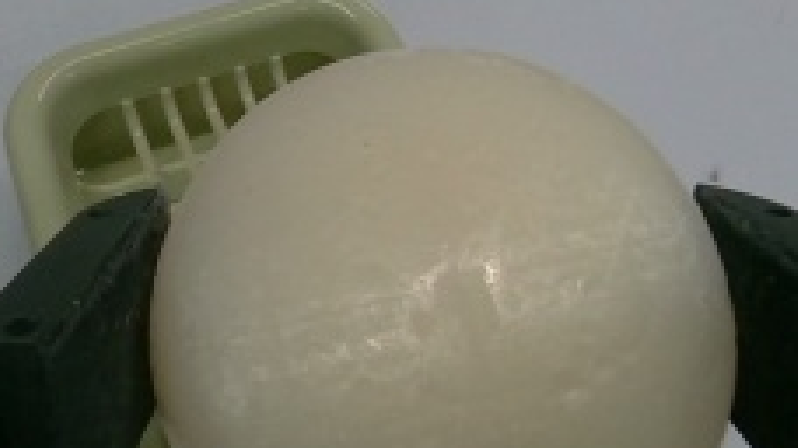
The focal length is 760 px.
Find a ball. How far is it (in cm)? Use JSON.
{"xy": [446, 337], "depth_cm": 7.2}
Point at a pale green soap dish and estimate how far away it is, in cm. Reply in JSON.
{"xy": [124, 110], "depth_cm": 16.5}
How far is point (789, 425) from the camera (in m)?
0.079
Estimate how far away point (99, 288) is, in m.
0.074
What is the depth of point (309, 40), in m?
0.173
